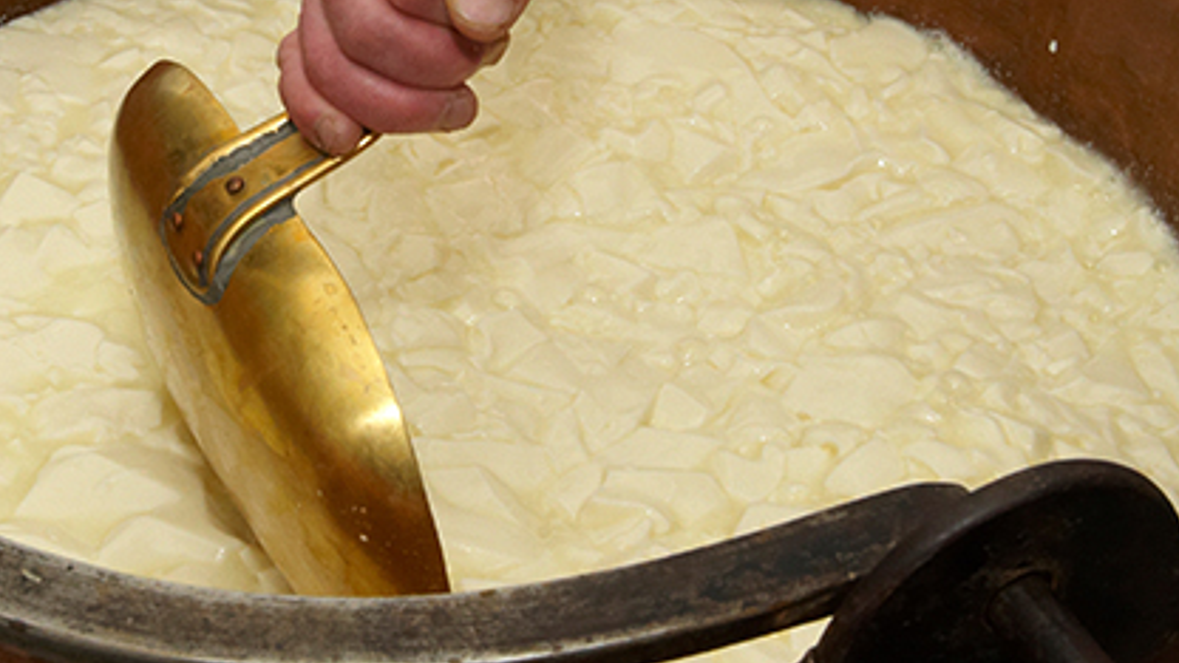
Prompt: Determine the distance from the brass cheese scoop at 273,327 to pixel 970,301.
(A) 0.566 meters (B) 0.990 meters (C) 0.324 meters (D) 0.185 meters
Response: (C)

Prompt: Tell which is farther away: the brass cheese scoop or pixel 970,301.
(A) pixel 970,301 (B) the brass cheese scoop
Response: (A)

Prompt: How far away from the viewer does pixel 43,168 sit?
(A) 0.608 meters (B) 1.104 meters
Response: (B)

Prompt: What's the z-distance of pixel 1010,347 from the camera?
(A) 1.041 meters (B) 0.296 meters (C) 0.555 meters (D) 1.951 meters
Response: (A)

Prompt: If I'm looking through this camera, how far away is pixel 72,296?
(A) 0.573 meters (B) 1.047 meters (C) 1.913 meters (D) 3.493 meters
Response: (B)

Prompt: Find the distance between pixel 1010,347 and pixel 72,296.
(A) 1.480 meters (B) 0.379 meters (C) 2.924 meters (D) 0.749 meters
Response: (B)

